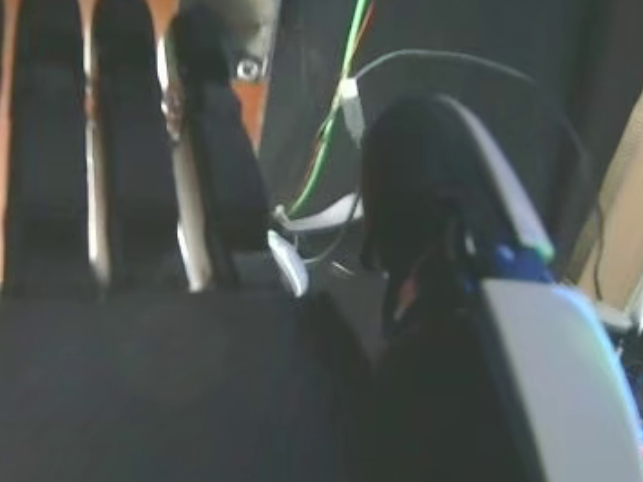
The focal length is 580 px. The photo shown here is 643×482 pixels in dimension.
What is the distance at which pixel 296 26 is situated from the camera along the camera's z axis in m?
0.82

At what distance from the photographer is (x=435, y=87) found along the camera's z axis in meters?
1.01

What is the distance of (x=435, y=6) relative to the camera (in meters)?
0.95

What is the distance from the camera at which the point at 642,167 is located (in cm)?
322.7

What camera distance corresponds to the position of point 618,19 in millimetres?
1168

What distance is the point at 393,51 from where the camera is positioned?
3.087 feet

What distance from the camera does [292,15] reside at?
0.82 metres

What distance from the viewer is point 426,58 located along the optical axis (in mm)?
979

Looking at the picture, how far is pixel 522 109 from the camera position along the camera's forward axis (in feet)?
3.67
